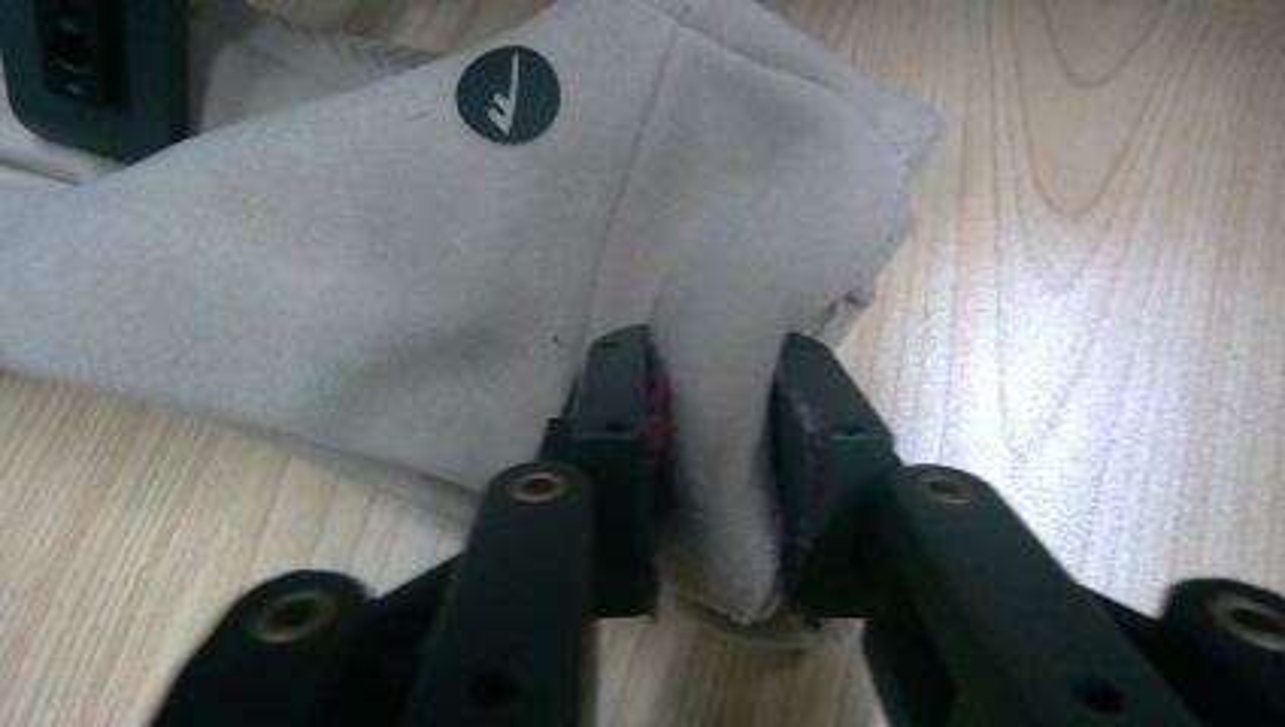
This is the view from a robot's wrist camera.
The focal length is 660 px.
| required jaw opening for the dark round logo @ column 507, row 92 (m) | 0.014 |
